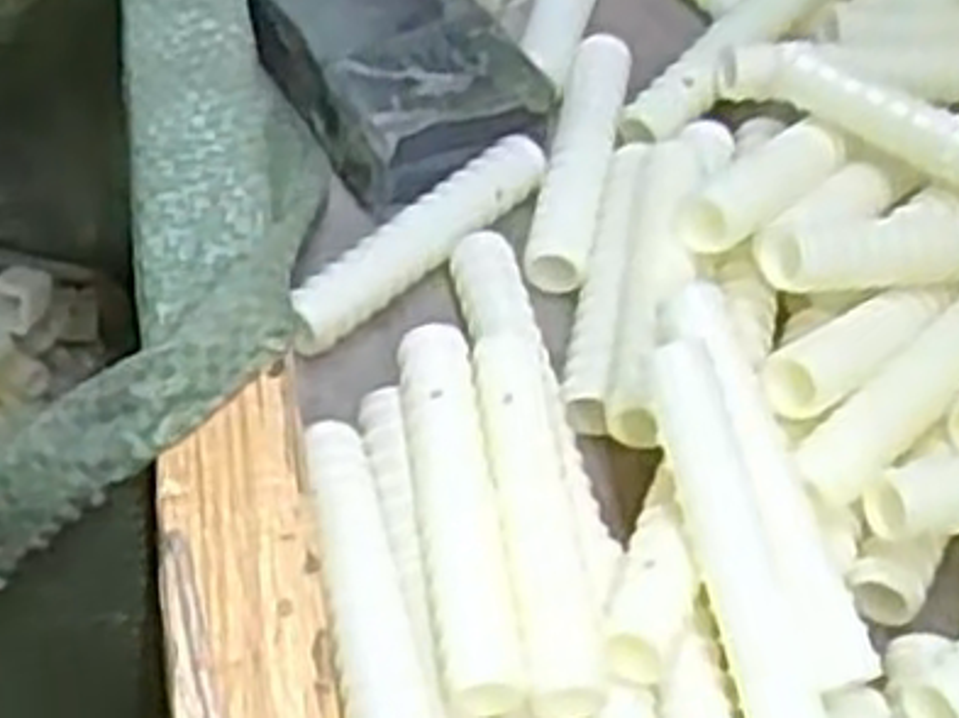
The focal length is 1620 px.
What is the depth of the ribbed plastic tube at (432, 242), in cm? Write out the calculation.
Edge pixels: (298, 333), (543, 149)
Actual span ~ 6.9 cm
Span in the image = sqrt((543 - 298)**2 + (333 - 149)**2) = 306 px
Depth = focal length * actual span / span in the image = 1620 * 6.9 / 306 = 36.5 cm
